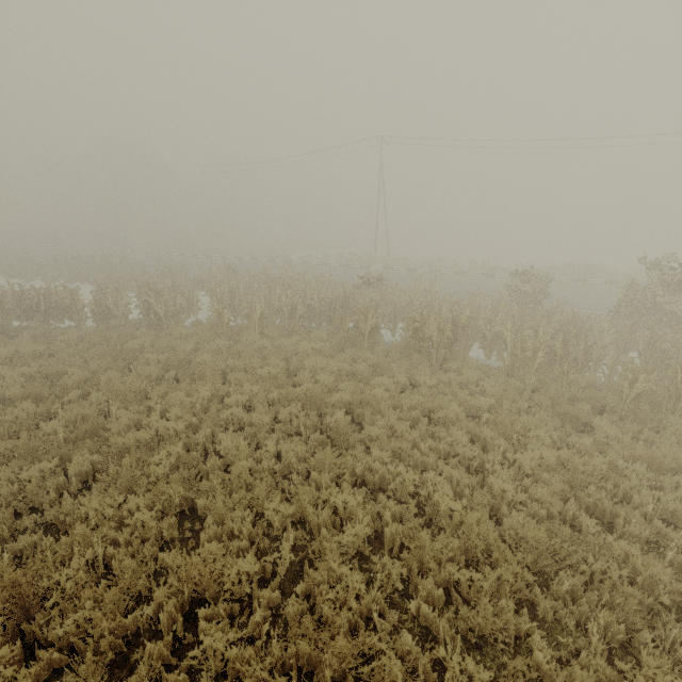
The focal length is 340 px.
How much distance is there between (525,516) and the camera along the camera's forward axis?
536 cm

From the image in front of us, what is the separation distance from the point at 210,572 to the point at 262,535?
40.0 inches

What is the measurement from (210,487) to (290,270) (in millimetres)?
17441

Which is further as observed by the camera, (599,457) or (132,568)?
(599,457)

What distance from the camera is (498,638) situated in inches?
157

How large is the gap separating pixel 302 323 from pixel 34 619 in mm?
11040

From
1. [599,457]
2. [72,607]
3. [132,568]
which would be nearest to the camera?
[72,607]

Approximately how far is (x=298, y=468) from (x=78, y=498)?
11.6 ft

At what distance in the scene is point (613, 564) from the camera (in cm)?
428

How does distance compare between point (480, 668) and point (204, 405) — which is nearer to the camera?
point (480, 668)

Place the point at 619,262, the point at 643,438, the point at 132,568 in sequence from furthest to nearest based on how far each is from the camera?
the point at 619,262 → the point at 643,438 → the point at 132,568

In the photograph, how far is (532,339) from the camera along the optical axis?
10750mm

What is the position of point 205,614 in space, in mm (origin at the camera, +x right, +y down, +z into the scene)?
(-1616, 3250, 4055)

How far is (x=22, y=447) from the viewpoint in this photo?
6375 millimetres

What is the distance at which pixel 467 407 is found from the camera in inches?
336

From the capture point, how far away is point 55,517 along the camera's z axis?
5141mm

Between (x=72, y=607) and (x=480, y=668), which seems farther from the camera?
(x=72, y=607)

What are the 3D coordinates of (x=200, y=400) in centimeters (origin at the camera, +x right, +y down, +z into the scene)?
(-340, 143, 827)
